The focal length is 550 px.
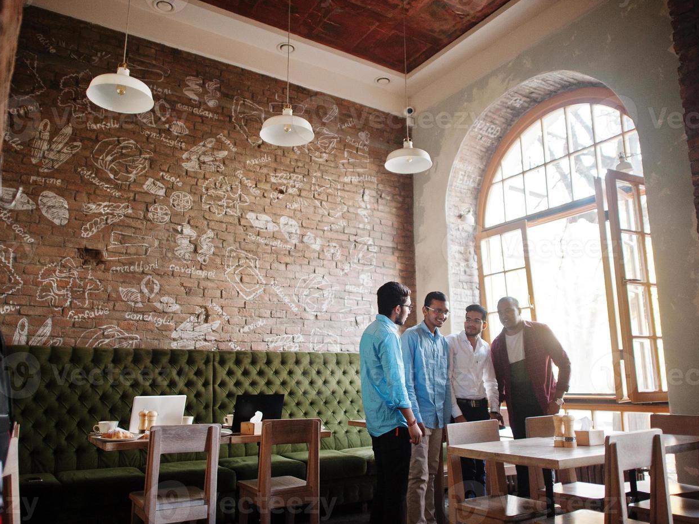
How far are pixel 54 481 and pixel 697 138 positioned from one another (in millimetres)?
5339

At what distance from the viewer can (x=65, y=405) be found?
15.2ft

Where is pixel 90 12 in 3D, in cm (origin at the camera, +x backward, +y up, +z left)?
(-561, 254, 262)

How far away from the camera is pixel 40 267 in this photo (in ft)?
16.4

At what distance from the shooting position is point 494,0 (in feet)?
19.5

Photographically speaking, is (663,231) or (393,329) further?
(663,231)

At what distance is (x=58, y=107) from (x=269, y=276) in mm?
2657

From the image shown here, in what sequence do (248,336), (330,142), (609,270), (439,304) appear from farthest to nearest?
(330,142) > (248,336) > (609,270) > (439,304)

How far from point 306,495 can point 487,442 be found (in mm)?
1369

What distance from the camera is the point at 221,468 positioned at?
180 inches

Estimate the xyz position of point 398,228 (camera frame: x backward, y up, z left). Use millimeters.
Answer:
(-7366, 456, -665)

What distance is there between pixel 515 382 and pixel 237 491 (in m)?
2.50

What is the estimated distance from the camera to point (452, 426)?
3223 mm

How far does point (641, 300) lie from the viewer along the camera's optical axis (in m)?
4.88

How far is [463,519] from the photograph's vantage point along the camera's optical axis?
2.89 meters

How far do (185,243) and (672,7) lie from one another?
4813 millimetres

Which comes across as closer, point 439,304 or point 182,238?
point 439,304

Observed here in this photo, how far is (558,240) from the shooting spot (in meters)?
6.99

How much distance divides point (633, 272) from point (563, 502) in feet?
7.74

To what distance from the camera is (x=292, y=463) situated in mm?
4825

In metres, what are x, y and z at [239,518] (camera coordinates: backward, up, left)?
(-3.93, -1.83, 0.79)

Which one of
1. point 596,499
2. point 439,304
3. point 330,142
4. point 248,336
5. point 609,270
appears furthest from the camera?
point 330,142

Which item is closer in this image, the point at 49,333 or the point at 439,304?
the point at 439,304
